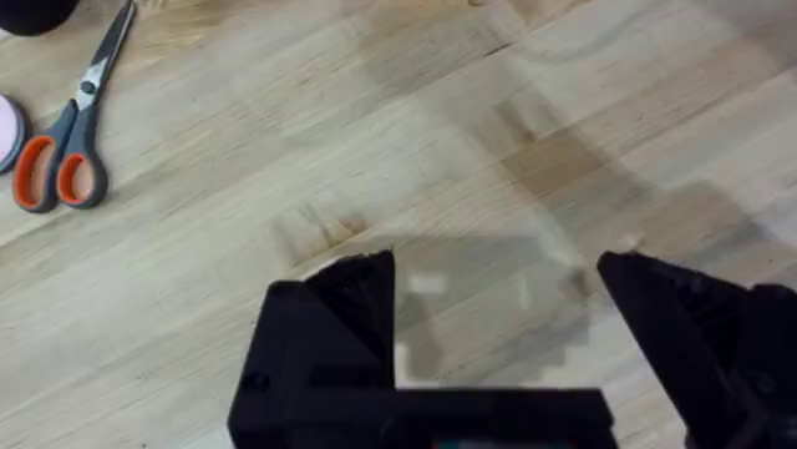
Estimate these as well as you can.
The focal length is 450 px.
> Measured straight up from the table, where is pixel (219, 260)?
0.0 centimetres
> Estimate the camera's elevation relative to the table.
39.0 centimetres
